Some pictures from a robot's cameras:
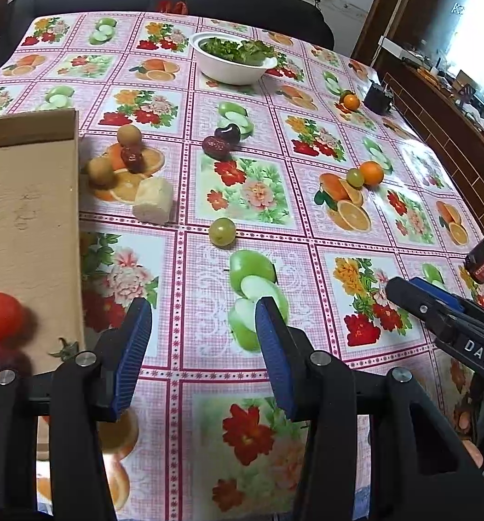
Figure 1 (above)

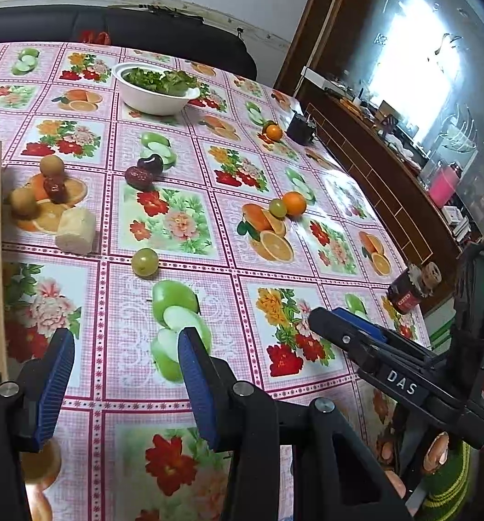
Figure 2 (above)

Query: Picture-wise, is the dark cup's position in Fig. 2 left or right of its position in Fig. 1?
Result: left
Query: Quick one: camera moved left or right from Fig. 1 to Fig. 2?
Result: right
